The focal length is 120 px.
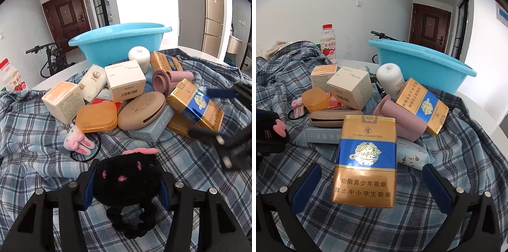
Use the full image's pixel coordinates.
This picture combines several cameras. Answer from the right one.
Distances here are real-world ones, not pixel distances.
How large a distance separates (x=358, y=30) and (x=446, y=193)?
1.547m

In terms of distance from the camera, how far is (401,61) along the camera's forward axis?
20.3cm

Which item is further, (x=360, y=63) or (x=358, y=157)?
(x=360, y=63)

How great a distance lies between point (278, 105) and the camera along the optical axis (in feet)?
0.528

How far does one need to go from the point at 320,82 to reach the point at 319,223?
0.851 ft

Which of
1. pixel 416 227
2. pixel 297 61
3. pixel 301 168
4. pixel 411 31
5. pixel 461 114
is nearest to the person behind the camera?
pixel 416 227

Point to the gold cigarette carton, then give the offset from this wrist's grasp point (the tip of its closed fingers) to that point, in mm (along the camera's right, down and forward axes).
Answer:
(365,161), offset (-2, -11, -31)

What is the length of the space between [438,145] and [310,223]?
21.3 cm

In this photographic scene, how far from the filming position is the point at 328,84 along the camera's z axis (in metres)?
0.154

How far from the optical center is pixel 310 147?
141 millimetres

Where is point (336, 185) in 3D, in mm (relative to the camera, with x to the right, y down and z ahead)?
(-36, 49, 84)

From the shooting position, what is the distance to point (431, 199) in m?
0.121

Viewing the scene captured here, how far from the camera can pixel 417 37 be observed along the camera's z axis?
114.91 inches

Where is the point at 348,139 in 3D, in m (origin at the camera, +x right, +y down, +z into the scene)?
(-0.030, 0.012, 0.105)

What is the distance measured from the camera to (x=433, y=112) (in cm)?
17.3

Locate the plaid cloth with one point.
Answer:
[458, 155]

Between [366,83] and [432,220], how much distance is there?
0.654ft

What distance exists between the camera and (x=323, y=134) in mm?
130
